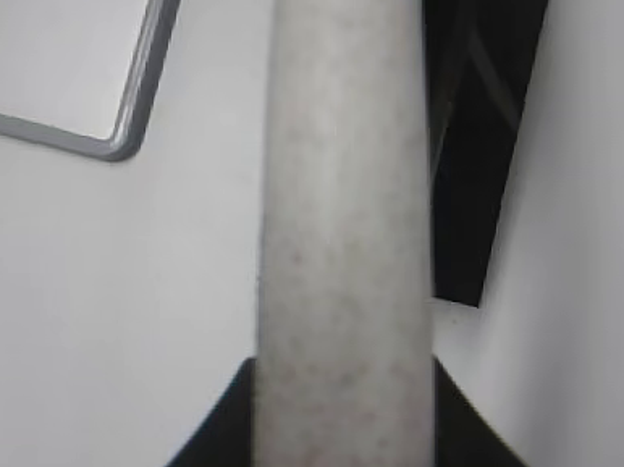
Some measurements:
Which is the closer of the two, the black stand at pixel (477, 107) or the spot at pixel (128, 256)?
The black stand at pixel (477, 107)
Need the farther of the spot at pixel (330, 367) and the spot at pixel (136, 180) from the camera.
The spot at pixel (136, 180)
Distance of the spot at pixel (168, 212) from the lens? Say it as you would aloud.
Three hundred sixty-two millimetres
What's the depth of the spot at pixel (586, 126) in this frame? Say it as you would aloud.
Three hundred thirty-seven millimetres
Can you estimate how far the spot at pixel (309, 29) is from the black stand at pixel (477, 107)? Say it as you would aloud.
Two hundred twenty-nine millimetres
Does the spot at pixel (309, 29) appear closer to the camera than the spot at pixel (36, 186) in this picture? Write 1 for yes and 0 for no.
1
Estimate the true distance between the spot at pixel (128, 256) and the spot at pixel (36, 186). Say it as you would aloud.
Fifty-four millimetres
